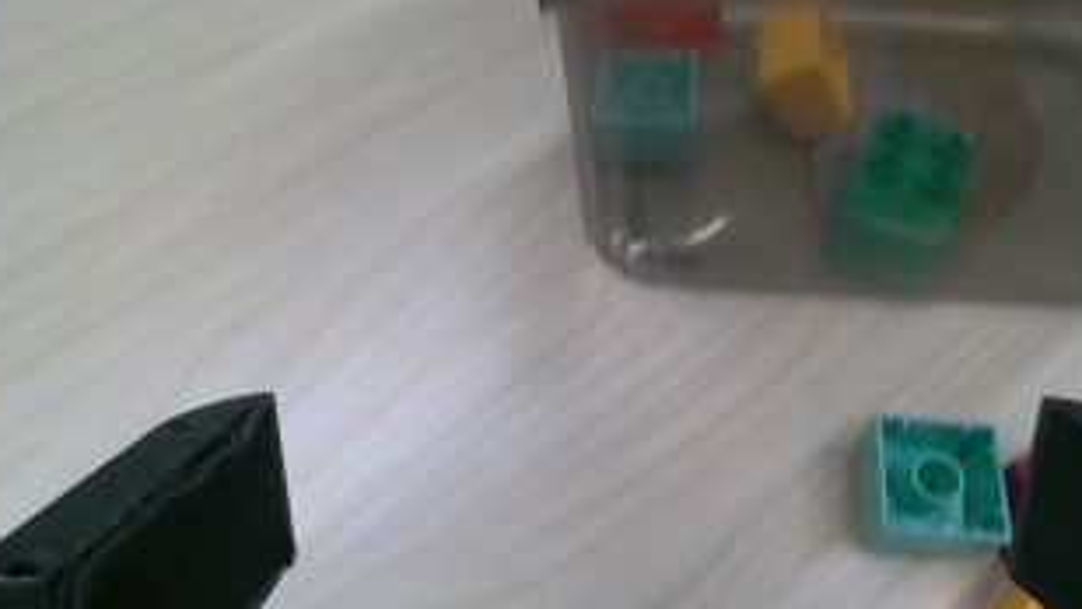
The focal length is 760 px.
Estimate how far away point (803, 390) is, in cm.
22.8
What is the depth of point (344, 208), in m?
0.259
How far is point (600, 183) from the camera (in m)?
0.256
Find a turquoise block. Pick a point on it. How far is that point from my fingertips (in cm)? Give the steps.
Where the fingertips would meet: at (645, 435), depth ≈ 11.4 cm
Turquoise block: at (929, 467), depth ≈ 19.8 cm
Ahead = object depth - fingertip depth = 19.8 - 11.4 = 8.4 cm
Right of the fingertips ≈ 8.1 cm
Down from the fingertips ≈ 1.4 cm
Total distance = √(ahead² + right² + down²) = √(8.4² + 8.1² + 1.4²) = 11.8 cm
